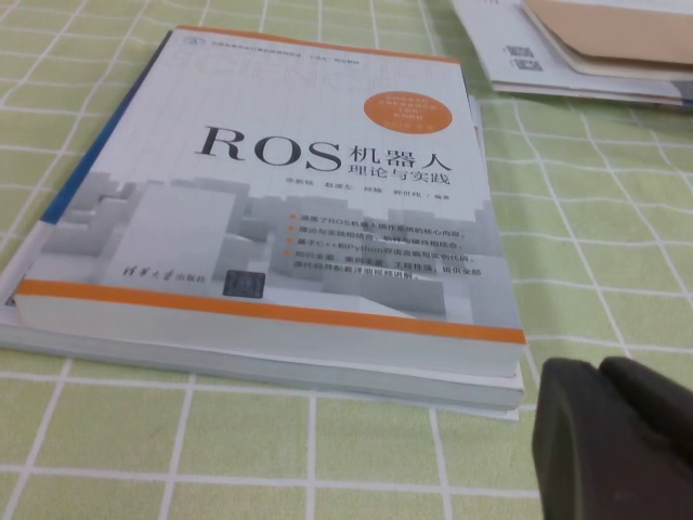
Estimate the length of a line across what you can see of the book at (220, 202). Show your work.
Physical size: about 20.4 cm
Opposite edges: (67, 181), (500, 241)
Size in pixels = sqrt((500 - 67)^2 + (241 - 181)^2) = 437 px
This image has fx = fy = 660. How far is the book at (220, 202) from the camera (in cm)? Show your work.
Depth = focal length * physical size / size in pixels = 660 * 20.4 / 437 = 30.8 cm
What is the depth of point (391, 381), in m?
0.26
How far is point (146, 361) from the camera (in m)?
0.27
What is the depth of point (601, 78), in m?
0.47
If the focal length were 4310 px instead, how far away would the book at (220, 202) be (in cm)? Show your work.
Depth = focal length * physical size / size in pixels = 4310 * 20.4 / 437 = 201.2 cm
